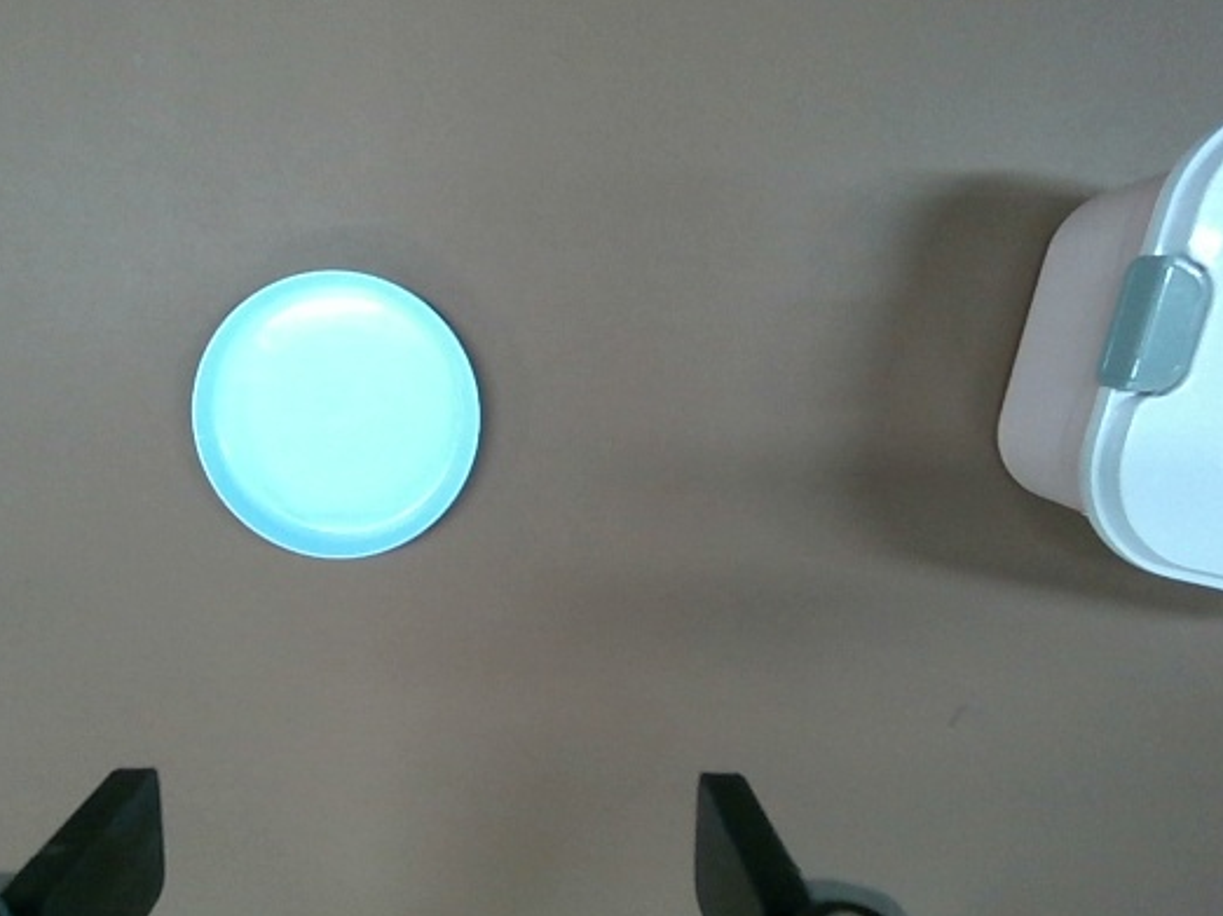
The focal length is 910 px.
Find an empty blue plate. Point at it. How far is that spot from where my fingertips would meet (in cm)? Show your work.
Where the fingertips would meet: at (428, 824), depth ≈ 16.4 cm
Empty blue plate: at (338, 413), depth ≈ 59.7 cm
Ahead = object depth − fingertip depth = 59.7 − 16.4 = 43.3 cm
Right of the fingertips ≈ -8.6 cm
Down from the fingertips ≈ -10.6 cm
Straight-line distance = √(ahead² + right² + down²) = √(43.3² + (-8.6)² + (-10.6)²) = 45.4 cm
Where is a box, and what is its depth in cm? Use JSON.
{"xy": [1158, 413], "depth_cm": 44.2}
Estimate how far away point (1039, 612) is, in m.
0.615
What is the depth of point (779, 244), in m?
0.580
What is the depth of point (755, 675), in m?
0.625
